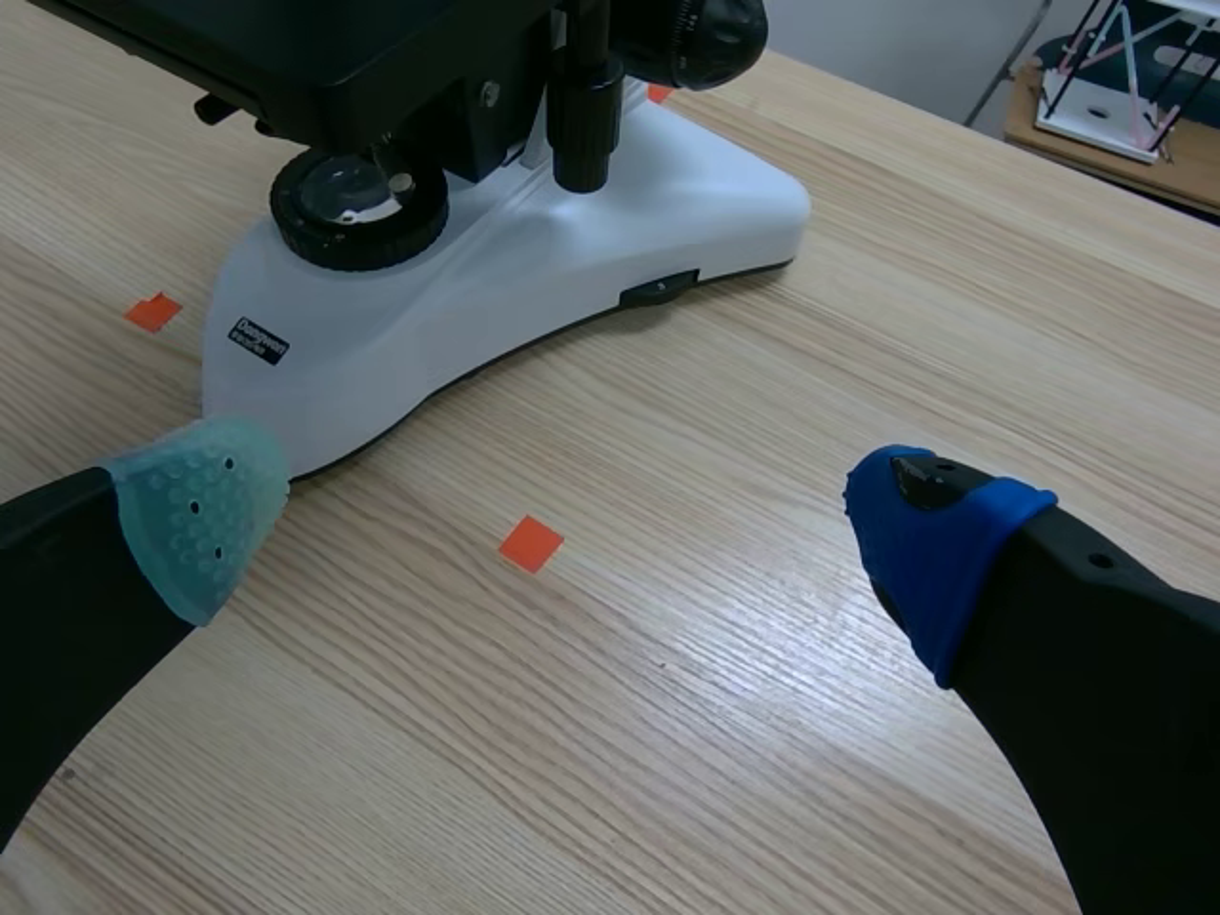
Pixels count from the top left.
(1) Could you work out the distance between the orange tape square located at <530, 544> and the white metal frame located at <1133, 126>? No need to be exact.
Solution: 1134 millimetres
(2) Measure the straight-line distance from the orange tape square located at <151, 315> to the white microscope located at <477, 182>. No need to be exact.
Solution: 179 millimetres
